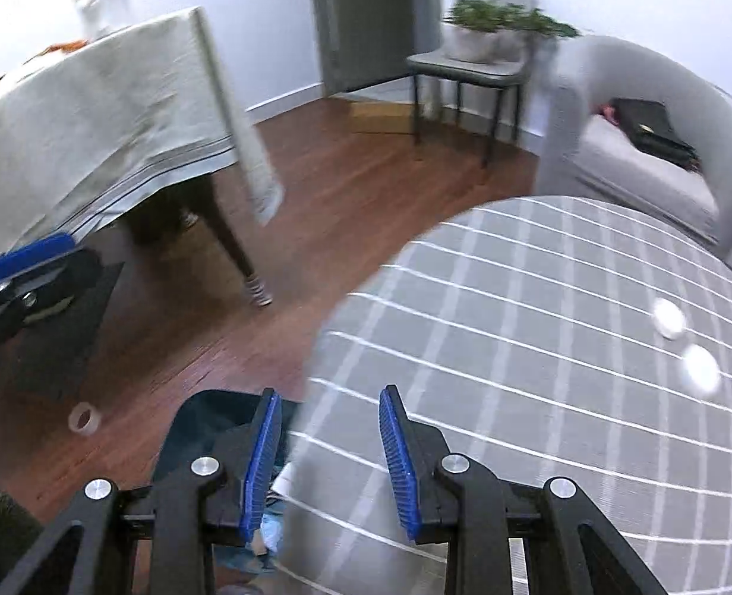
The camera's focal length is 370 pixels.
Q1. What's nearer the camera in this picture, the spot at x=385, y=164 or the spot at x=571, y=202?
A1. the spot at x=571, y=202

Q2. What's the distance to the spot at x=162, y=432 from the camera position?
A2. about 685 mm

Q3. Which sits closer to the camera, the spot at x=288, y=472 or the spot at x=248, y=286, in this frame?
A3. the spot at x=288, y=472

